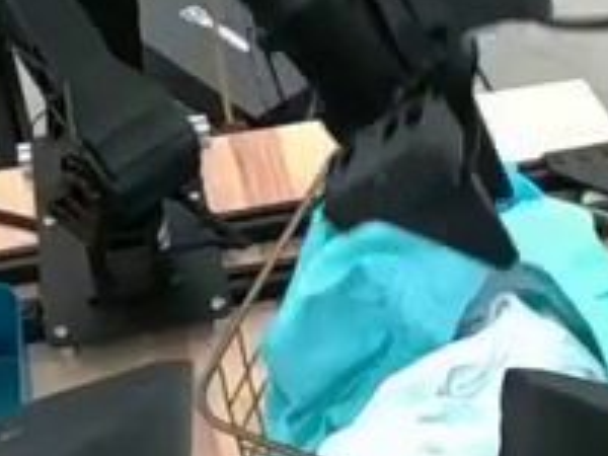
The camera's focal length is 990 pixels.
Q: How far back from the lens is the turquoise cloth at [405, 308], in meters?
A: about 0.506m
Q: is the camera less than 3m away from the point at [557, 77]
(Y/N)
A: Y
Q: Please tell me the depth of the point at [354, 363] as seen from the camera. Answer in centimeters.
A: about 52.7cm
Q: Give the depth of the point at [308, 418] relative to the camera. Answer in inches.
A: about 21.5in
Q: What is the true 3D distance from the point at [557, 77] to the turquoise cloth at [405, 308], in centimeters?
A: about 196.9cm
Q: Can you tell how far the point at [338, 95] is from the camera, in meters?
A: about 0.415m
